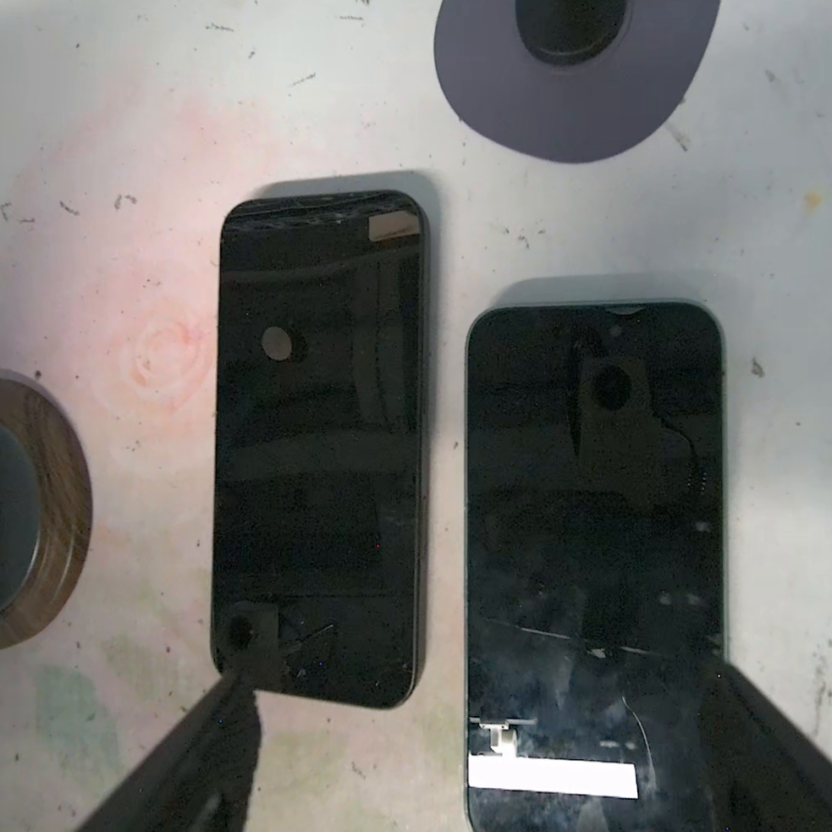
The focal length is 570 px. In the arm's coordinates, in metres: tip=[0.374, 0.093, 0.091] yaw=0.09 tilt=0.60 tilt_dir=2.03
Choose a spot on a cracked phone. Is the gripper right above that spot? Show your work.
Cracked phone: at (317, 448)
Spot straight below the gripper: (526, 579)
Gap right in the image ≈ -0.066 m
Gap up in the image ≈ 0.034 m
Image right, in the arm's axes = (cos(yaw), sin(yaw)) = (cos(0.09), sin(0.09)) = (0.996, 0.090)
Image up, in the arm's axes = (-sin(yaw), cos(yaw)) = (-0.090, 0.996)
Move = gap right * image right + gap up * image up = -0.066 * (0.996, 0.090) + 0.034 * (-0.090, 0.996) = (-0.069, 0.028) m
New position = tip + move = (0.374, 0.093) + (-0.069, 0.028) = (0.305, 0.121) m
Distance to move = sqrt((-0.069)^2 + 0.028^2) = 0.074 m
Lined up (within 0.02 m)? 0.074 >= 0.02, so no
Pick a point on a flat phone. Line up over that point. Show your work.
Flat phone: at (594, 509)
Spot straight below the gripper: (526, 579)
Gap right in the image ≈ 0.019 m
Gap up in the image ≈ 0.019 m
Image right, in the arm's axes = (cos(yaw), sin(yaw)) = (cos(0.09), sin(0.09)) = (0.996, 0.090)
Image up, in the arm's axes = (-sin(yaw), cos(yaw)) = (-0.090, 0.996)
Move = gap right * image right + gap up * image up = 0.019 * (0.996, 0.090) + 0.019 * (-0.090, 0.996) = (0.017, 0.021) m
New position = tip + move = (0.374, 0.093) + (0.017, 0.021) = (0.391, 0.114) m
Distance to move = sqrt(0.017^2 + 0.021^2) = 0.027 m
Lined up already (within 0.02 m)? 0.027 >= 0.02, so no
